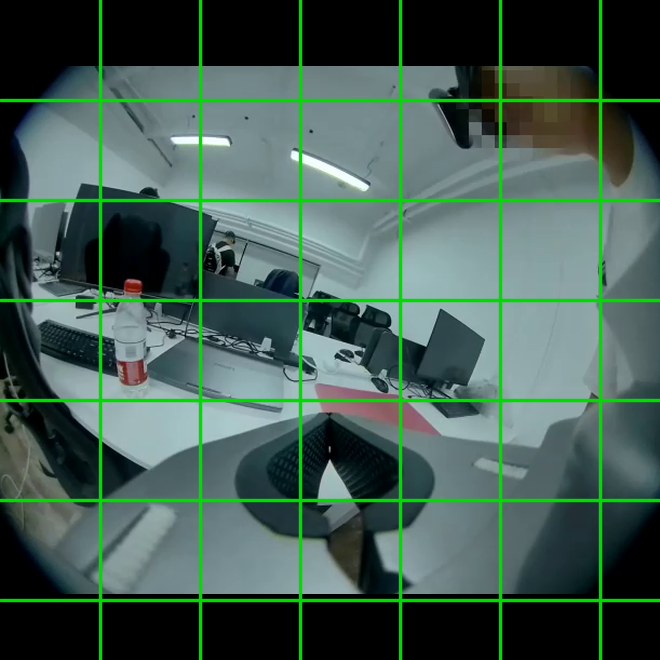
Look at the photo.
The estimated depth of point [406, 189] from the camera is 204 centimeters.
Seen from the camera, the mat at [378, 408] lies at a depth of 54 centimeters.
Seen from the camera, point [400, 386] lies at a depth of 84 centimeters.
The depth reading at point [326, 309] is 289 centimeters.
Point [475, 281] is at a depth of 124 centimeters.
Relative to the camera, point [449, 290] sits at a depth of 152 centimeters.
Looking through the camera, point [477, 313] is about 117 centimeters away.
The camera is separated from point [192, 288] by 50 centimeters.
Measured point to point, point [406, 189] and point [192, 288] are 318 centimeters apart.
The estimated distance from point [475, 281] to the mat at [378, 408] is 160 centimeters.
